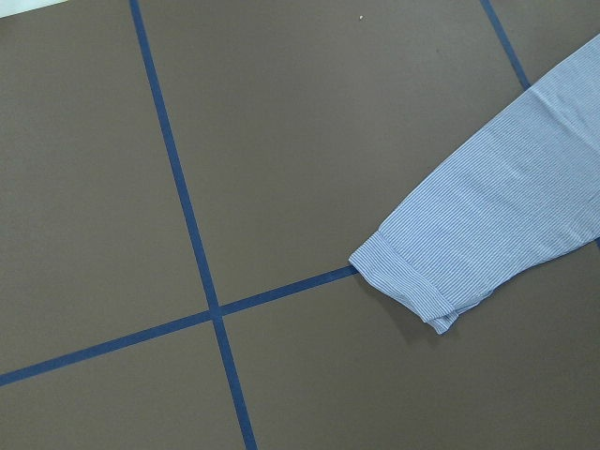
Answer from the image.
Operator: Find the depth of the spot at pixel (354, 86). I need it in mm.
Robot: approximately 488 mm
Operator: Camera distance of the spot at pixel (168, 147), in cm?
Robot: approximately 46.6 cm
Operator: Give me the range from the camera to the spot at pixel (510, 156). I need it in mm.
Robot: approximately 470 mm
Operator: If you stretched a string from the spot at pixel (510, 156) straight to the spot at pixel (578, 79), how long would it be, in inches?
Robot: approximately 5.1 in
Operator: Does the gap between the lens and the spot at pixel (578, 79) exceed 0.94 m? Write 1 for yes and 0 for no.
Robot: 0
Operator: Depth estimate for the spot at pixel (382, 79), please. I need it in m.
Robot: approximately 0.491 m
